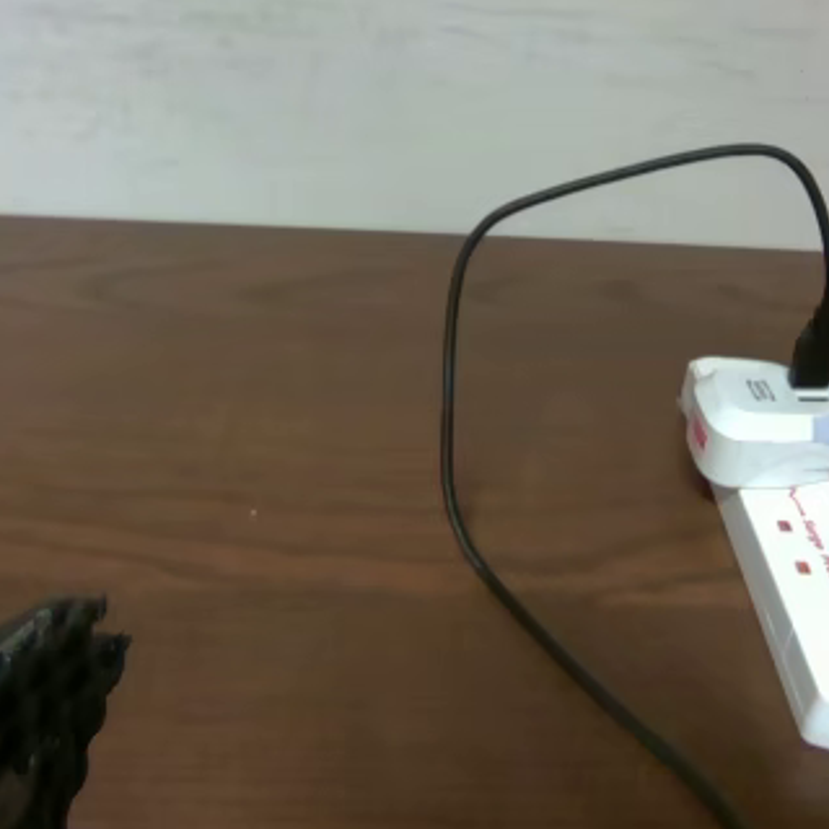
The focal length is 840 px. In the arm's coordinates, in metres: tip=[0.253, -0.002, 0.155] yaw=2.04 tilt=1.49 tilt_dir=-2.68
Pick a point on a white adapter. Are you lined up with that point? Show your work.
White adapter: at (778, 436)
Spot straight below the gripper: below the picture
Error right in the picture ≈ 0.113 m
Error up in the picture ≈ 0.214 m
Picture right, in the arm's axes = (cos(yaw), sin(yaw)) = (cos(2.04), sin(2.04)) = (-0.452, 0.892)
Picture up, in the arm's axes = (-sin(yaw), cos(yaw)) = (-0.892, -0.452)
Move = error right × picture right + error up × picture up = 0.113 × (-0.452, 0.892) + 0.214 × (-0.892, -0.452) = (-0.242, 0.004) m
Target = tip + move = (0.253, -0.002) + (-0.242, 0.004) = (0.011, 0.002) m
Distance to move = √((-0.242)² + 0.004²) = 0.242 m
Lined up (within 0.02 m)? 0.242 ≥ 0.02, so no
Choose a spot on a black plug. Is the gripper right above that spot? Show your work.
Black plug: at (817, 340)
Spot straight below the gripper: below the picture
Error right in the picture ≈ 0.133 m
Error up in the picture ≈ 0.245 m
Picture right, in the arm's axes = (cos(yaw), sin(yaw)) = (cos(2.04), sin(2.04)) = (-0.452, 0.892)
Picture up, in the arm's axes = (-sin(yaw), cos(yaw)) = (-0.892, -0.452)
Move = error right × picture right + error up × picture up = 0.133 × (-0.452, 0.892) + 0.245 × (-0.892, -0.452) = (-0.279, 0.008) m
Target = tip + move = (0.253, -0.002) + (-0.279, 0.008) = (-0.026, 0.006) m
Distance to move = √((-0.279)² + 0.008²) = 0.279 m
Lined up (within 0.02 m)? 0.279 ≥ 0.02, so no
